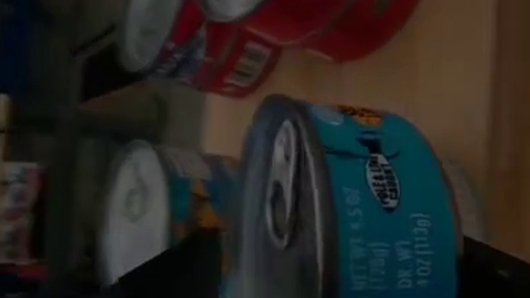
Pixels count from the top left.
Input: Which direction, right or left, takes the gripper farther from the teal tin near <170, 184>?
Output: right
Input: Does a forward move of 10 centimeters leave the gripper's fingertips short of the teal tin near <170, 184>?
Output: No.
